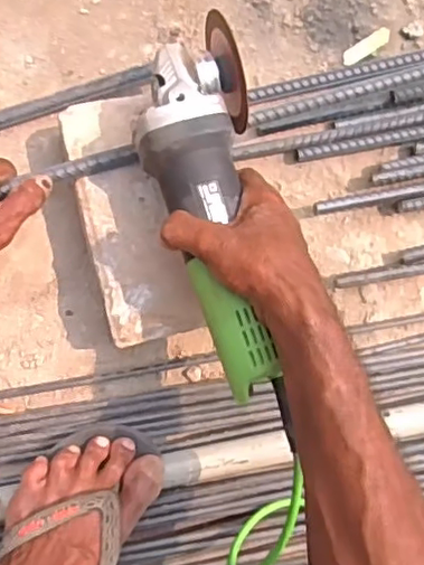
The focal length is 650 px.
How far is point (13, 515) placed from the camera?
556 mm

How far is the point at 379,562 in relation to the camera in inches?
13.33

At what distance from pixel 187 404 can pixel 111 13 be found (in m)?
0.386

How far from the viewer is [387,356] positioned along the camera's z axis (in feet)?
2.118

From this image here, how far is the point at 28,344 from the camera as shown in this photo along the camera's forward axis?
2.033 feet

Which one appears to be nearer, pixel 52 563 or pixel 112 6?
pixel 52 563

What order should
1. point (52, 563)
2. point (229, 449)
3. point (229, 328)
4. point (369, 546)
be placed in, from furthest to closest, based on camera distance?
point (229, 449) → point (52, 563) → point (229, 328) → point (369, 546)

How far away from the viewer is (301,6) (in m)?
0.657

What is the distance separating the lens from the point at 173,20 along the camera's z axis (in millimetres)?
642

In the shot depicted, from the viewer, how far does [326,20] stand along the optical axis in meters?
0.658

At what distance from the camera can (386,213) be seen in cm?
66.3

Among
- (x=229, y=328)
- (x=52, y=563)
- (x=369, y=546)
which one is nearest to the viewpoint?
(x=369, y=546)

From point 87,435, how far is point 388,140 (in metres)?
0.405

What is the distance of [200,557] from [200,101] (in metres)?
0.413

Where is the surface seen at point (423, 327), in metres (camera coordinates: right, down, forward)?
(0.215, 0.046, 0.654)

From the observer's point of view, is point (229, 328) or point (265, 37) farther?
point (265, 37)

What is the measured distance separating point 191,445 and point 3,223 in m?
0.272

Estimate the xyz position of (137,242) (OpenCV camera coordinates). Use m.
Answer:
(-0.063, -0.034, 0.558)

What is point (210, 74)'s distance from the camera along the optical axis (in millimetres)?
494

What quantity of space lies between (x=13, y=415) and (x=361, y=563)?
373 millimetres

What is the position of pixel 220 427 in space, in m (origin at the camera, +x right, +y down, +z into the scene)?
(0.009, 0.138, 0.622)

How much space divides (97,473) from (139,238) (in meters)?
0.202

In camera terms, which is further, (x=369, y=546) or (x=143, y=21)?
(x=143, y=21)
